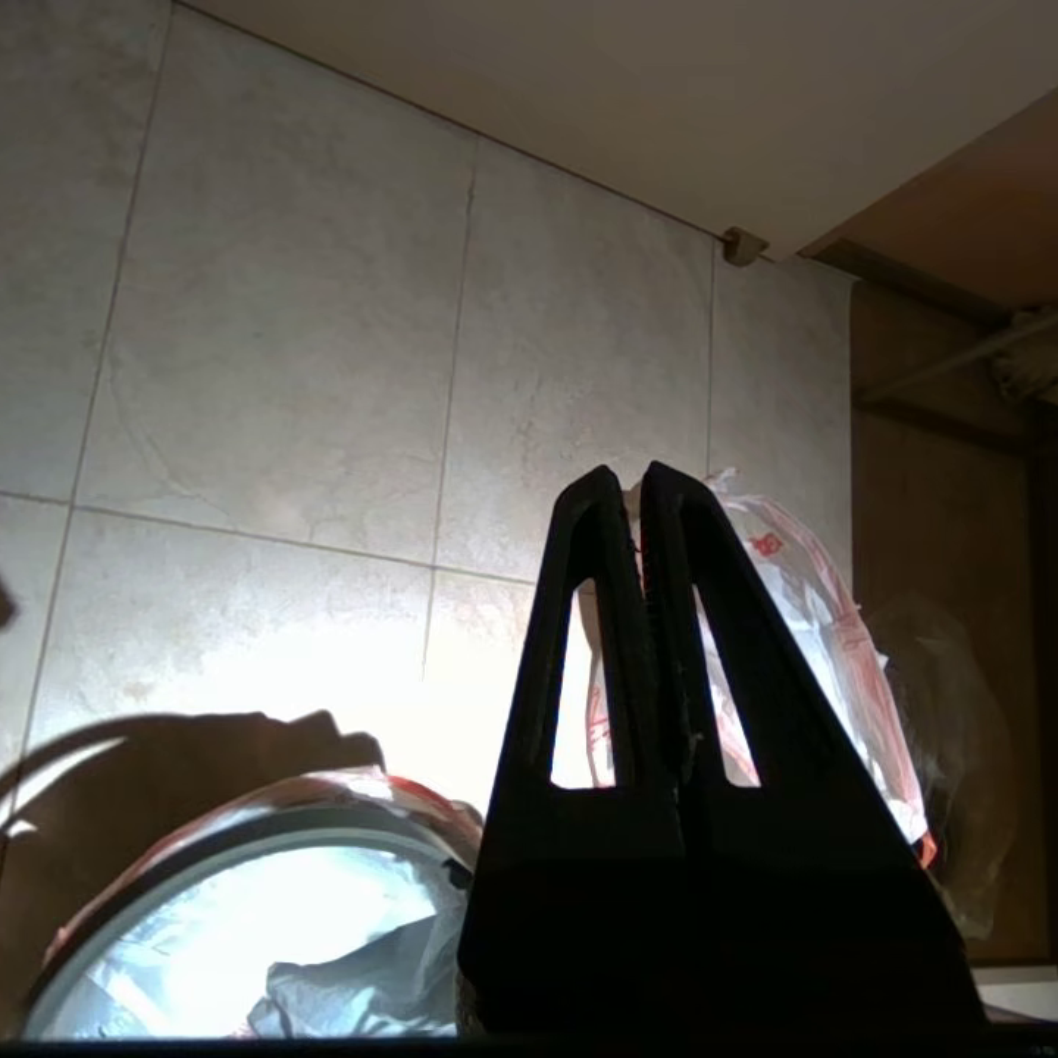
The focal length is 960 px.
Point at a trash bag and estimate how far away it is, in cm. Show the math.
Location: (948, 710)
Endpoints: (921, 598), (995, 910)
Size in the image = √((995 - 921)² + (910 - 598)²) = 321 px
True size ≈ 35.6 cm
Distance = focal length · true size / size in the image = 960 · 35.6 / 321 = 106.5 cm
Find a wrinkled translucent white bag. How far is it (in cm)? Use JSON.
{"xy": [791, 560], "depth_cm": 83.8}
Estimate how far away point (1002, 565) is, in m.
1.260
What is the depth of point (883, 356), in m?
1.256
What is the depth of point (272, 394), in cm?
86.7
